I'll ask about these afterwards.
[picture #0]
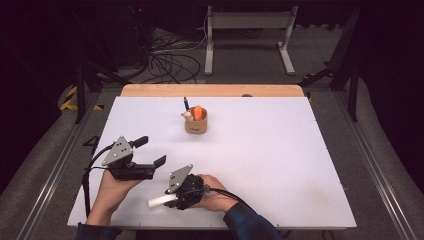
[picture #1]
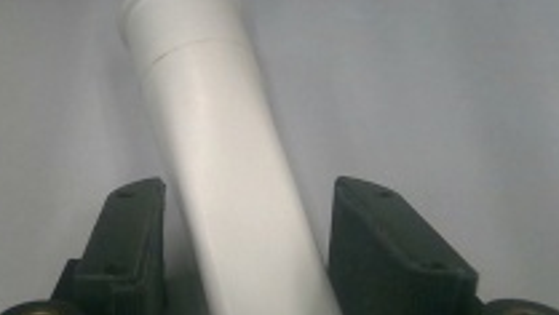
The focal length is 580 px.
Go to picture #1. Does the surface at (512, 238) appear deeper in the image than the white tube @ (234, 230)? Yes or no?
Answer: Yes
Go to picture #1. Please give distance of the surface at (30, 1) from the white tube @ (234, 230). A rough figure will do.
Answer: Approximately 4 inches
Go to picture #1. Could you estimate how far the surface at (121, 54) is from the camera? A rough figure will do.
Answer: Approximately 6 inches
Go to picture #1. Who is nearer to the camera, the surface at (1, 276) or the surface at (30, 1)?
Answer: The surface at (1, 276)
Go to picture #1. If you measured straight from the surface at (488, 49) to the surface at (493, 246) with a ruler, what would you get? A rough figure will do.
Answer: Approximately 2 inches
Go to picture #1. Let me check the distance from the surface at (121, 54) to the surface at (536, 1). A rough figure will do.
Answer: Approximately 4 inches
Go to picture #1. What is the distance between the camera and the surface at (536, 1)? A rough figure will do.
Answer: Approximately 7 inches
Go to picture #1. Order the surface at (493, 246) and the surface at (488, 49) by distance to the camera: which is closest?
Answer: The surface at (493, 246)
